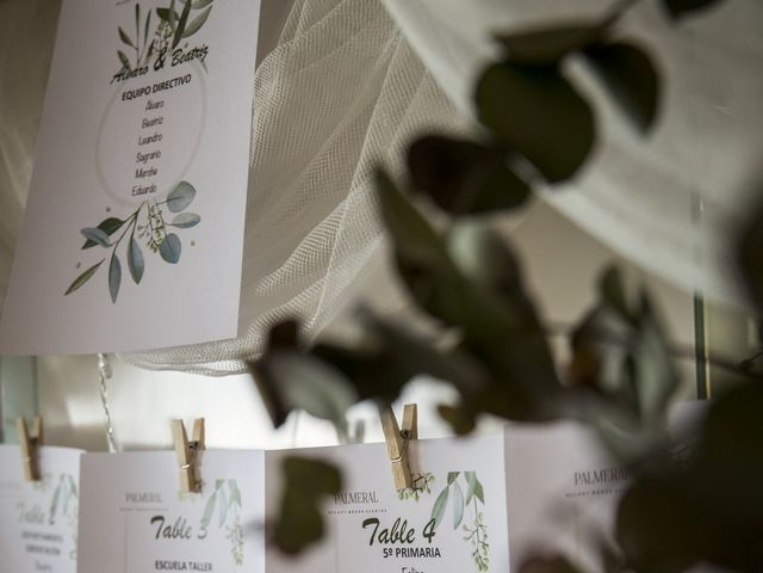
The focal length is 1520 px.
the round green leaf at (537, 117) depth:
18.2 in
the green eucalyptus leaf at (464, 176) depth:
18.4 in
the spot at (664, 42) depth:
26.8 in
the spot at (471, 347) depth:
18.0 in
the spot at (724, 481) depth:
17.2 in
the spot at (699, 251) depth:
27.4 in
